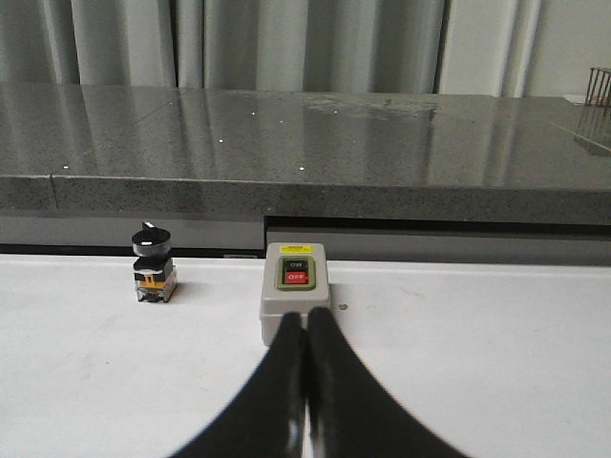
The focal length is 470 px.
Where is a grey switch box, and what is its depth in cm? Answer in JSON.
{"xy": [296, 281], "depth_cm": 40.0}
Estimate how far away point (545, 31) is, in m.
1.033
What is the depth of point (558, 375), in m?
0.377
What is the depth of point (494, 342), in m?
0.413
